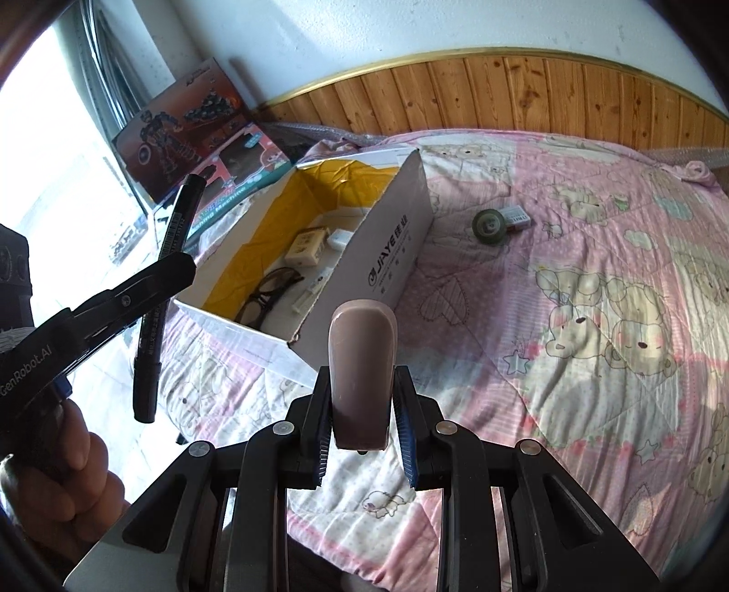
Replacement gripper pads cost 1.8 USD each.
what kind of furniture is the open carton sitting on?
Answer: The carton is sitting on a bed.
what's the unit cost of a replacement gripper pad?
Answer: 1.8 USD
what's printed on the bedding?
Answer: It has cartoon bears, hearts and stars on it.
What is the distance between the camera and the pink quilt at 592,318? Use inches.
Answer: The camera is separated from the pink quilt at 592,318 by 9.0 in.
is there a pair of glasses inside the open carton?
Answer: Yes, there is.
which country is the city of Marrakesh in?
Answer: Marrakesh is in Morocco.
